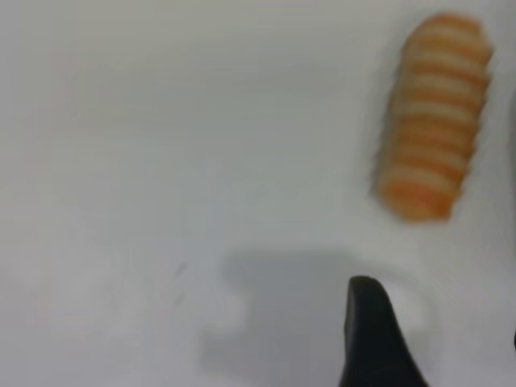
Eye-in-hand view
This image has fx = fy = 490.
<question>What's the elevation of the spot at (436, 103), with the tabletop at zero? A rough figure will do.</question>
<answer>0.04 m</answer>
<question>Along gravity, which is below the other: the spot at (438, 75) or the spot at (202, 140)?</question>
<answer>the spot at (202, 140)</answer>
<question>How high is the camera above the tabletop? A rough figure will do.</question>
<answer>0.38 m</answer>
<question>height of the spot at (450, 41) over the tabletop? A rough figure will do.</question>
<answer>0.04 m</answer>
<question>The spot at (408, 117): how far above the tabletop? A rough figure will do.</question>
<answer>0.04 m</answer>
